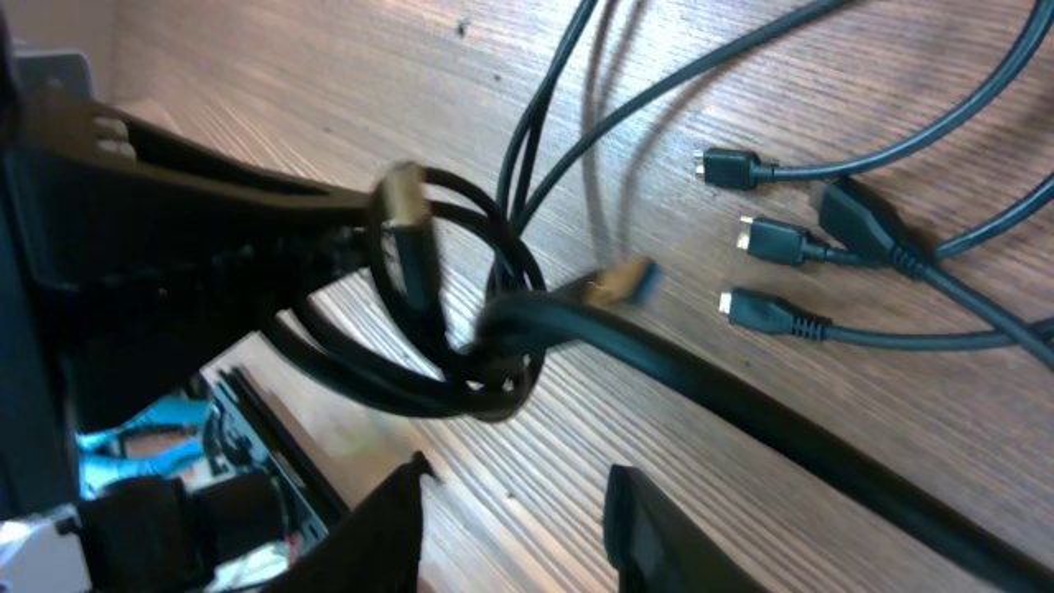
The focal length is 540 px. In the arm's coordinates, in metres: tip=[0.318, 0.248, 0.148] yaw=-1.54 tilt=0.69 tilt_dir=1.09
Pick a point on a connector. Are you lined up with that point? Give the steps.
Connector: at (760, 312)
Going straight down, the gripper lands at: (746, 345)
Offset right in the image: about 0.006 m
Offset up in the image: about 0.015 m
Image right, in the arm's axes = (cos(yaw), sin(yaw)) = (cos(-1.54), sin(-1.54)) = (0.031, -1.000)
Image up, in the arm's axes = (-sin(yaw), cos(yaw)) = (1.000, 0.031)
Move = offset right * image right + offset up * image up = 0.006 * (0.031, -1.000) + 0.015 * (1.000, 0.031) = (0.015, -0.006) m
Goal = tip + move = (0.318, 0.248) + (0.015, -0.006) = (0.333, 0.242) m
Length of the move = sqrt(0.015^2 + (-0.006)^2) = 0.016 m
Lined up (within 0.02 m)? 0.016 < 0.02, so yes
